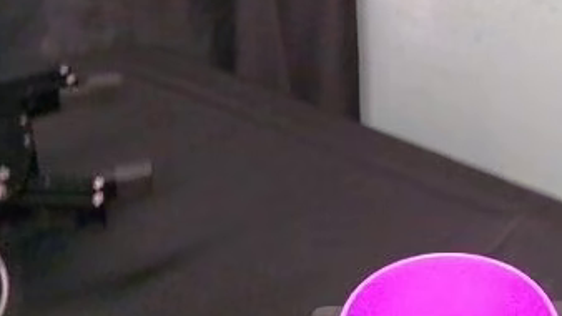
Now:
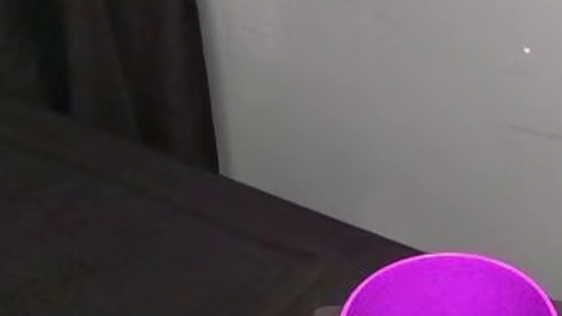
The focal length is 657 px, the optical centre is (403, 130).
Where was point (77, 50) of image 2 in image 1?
[245, 25]
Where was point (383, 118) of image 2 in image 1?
[531, 103]
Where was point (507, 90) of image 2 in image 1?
out of view
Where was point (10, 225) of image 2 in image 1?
[219, 169]
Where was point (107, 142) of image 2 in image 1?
[289, 104]
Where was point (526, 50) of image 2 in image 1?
out of view
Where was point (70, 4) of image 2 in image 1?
out of view
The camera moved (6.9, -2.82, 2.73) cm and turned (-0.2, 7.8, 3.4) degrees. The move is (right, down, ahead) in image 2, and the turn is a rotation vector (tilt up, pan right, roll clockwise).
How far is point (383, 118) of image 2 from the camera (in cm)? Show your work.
Same point in image 1: (531, 103)
Lens distortion: small
Corrected for the turn = (531, 103) rotated by (0.2, -7.8, -3.4) degrees = (438, 96)
Parallax in x = 438 - 383 = 55 px
Pixels from centre = 438 - 403 = 35 px
Depth = (focal length * move right - pixels from centre * move ahead) / parallax = (657 * 6.9 - 35 * 2.73) / 55 = (4533.3 - 95.55) / 55 = 4437.75 / 55 = 80.7 cm
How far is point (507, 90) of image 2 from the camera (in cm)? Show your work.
Same point in image 1: out of view, so can't triangulate
Depth by eye ~ 69.2 cm
